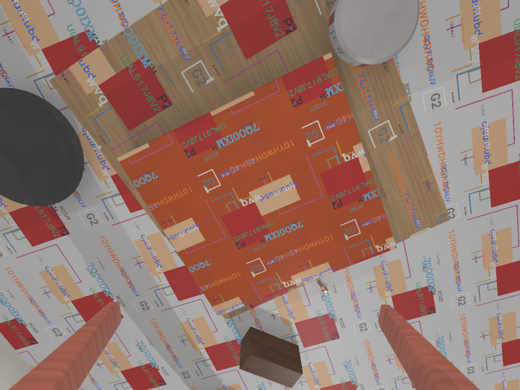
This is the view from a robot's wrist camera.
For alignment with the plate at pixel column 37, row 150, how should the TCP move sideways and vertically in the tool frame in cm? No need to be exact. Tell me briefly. It needs 27 cm left and 3 cm up.
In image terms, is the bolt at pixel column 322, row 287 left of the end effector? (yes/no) No.
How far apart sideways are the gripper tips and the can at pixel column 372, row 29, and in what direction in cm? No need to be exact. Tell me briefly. Maybe 12 cm right.
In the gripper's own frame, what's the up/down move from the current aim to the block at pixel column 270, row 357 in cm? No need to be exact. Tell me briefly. 28 cm down in the wrist view.
